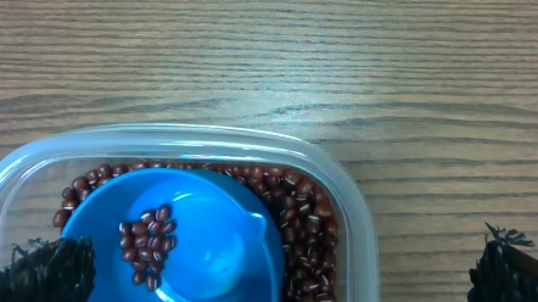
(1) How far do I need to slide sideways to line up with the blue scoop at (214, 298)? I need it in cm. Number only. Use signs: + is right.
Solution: -3.4
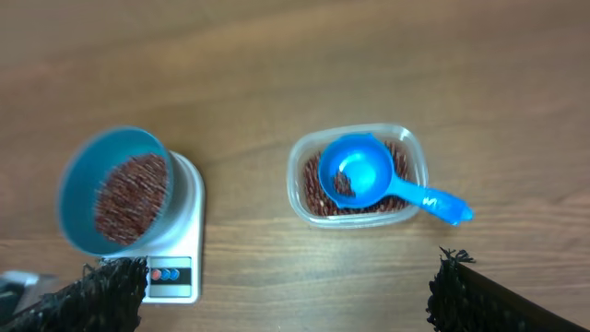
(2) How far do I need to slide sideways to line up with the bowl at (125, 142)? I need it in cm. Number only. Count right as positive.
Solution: -24.0
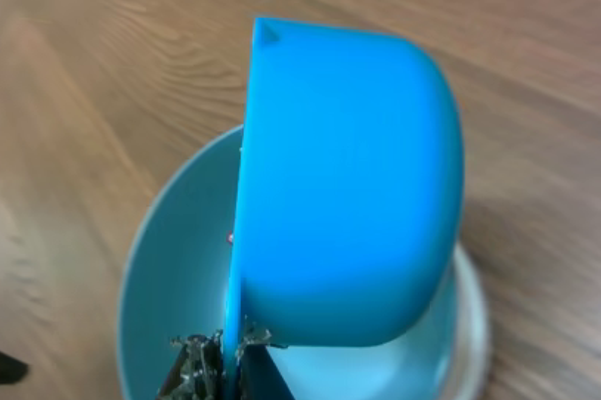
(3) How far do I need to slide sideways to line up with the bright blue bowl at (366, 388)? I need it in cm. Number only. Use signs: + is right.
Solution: 6.2
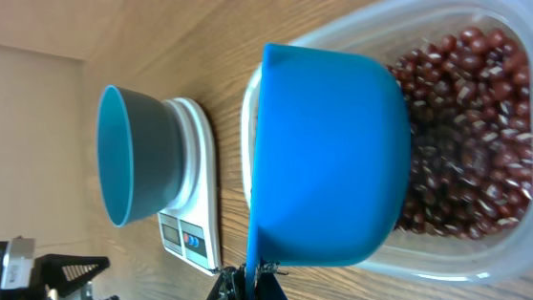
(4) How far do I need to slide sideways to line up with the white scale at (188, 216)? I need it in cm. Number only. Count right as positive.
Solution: -8.7
